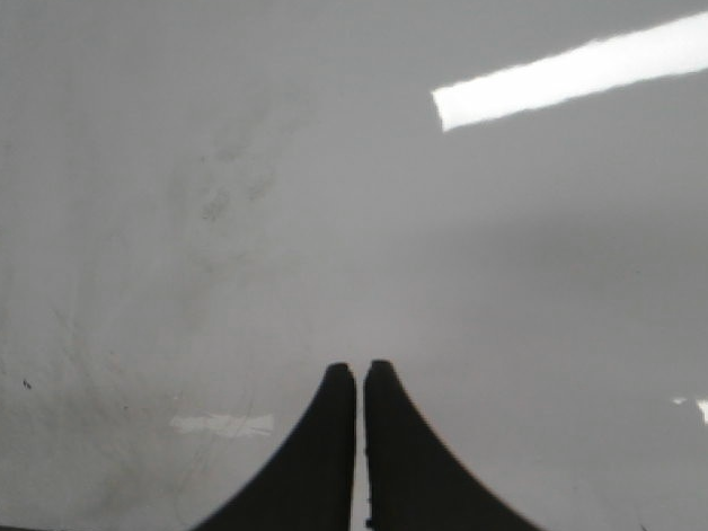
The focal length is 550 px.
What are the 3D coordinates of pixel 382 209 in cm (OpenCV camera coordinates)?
(1.4, -2.8, 26.9)

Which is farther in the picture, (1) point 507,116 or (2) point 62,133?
(2) point 62,133

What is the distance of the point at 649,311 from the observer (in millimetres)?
220

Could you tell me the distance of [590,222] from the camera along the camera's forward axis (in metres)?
0.231

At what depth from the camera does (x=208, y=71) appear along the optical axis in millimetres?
325

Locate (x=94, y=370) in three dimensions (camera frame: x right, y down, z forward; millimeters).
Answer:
(-153, 62, 332)

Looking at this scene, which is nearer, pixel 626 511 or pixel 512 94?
pixel 626 511

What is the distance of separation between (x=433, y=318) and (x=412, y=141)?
0.283 feet

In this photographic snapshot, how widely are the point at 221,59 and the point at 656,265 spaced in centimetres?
25.3

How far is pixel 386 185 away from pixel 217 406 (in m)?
0.146

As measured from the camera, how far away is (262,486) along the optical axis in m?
0.073

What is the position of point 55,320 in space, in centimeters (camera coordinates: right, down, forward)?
(-18.6, 3.4, 34.9)

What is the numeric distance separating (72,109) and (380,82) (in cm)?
22.0

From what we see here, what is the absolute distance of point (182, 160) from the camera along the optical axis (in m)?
0.324

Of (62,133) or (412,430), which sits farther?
(62,133)

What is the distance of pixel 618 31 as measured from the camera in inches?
9.25

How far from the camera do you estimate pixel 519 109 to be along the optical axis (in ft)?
0.815

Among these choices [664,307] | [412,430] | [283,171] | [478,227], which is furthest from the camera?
[283,171]

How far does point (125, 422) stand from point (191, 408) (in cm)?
4.6

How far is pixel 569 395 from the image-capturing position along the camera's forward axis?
0.749 feet

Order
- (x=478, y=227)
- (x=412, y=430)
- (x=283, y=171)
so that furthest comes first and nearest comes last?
(x=283, y=171)
(x=478, y=227)
(x=412, y=430)

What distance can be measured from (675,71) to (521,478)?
0.588 ft

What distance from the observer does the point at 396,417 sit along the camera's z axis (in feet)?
0.293
